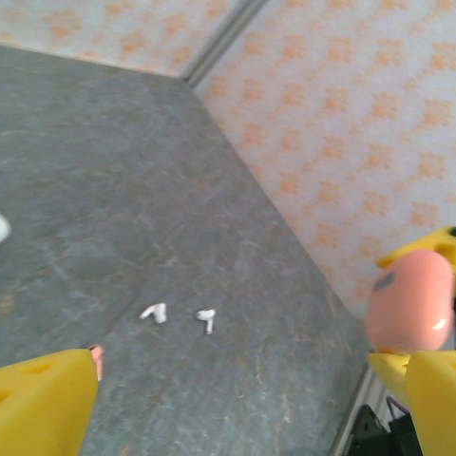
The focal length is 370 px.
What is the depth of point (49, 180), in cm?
43.5
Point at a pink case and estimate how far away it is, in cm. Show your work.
Pixel: (411, 313)
Edges: (409, 252), (409, 352)
Size in pixels = 352 − 252 = 100 px
Physical size ≈ 4.2 cm
Depth = focal length × physical size / size in pixels = 370 × 4.2 / 100 = 15.5 cm
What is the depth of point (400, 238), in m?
0.744
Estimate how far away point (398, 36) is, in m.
0.669
